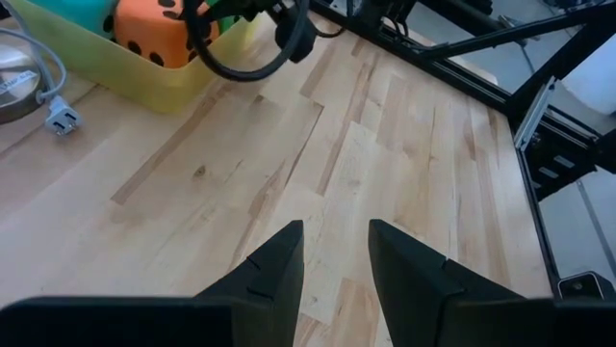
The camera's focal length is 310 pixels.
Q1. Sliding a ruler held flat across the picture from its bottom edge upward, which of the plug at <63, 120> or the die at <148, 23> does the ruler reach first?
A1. The plug.

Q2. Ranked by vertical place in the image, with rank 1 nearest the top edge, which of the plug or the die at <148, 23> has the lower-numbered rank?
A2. The die.

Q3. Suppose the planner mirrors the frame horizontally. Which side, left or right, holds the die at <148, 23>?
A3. Right.

